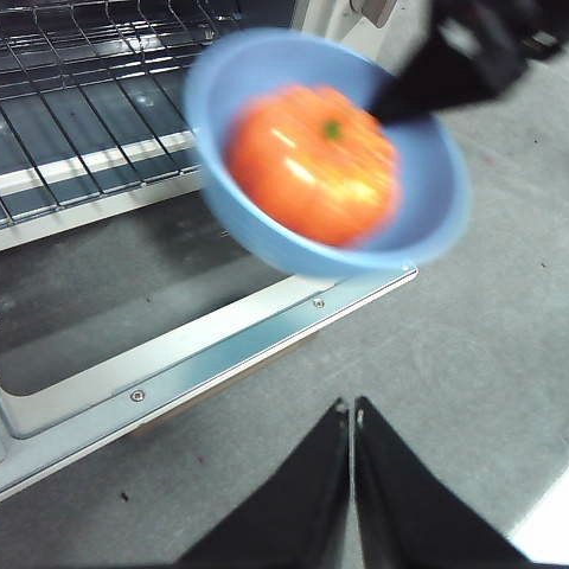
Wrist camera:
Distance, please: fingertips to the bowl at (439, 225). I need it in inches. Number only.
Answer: 6
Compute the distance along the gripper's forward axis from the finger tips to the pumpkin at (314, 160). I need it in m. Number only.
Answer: 0.15
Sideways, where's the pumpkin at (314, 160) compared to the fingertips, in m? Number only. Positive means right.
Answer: -0.02
